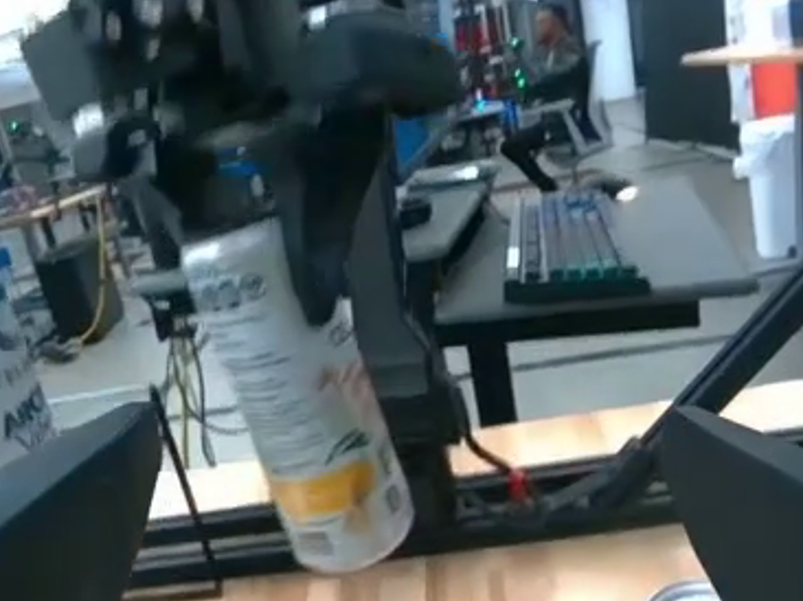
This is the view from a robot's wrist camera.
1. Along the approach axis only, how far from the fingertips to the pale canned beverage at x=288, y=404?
15.8 centimetres along the approach axis.
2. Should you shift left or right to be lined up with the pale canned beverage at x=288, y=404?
Hmm, left.
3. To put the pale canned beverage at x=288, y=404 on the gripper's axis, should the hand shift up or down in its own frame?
You'd move down.
